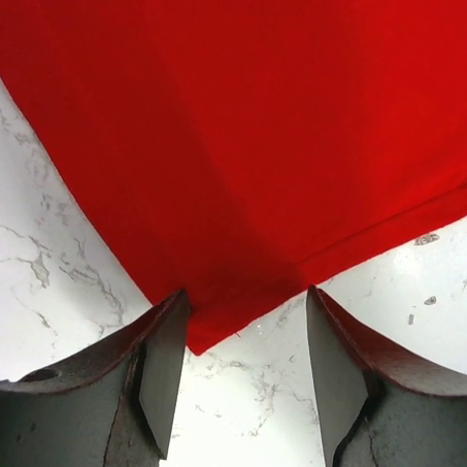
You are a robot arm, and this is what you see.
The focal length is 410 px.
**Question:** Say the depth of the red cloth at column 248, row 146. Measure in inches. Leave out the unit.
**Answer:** 5.1

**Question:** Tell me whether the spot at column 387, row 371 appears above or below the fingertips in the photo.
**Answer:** below

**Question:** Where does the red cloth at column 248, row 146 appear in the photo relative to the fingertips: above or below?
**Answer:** above

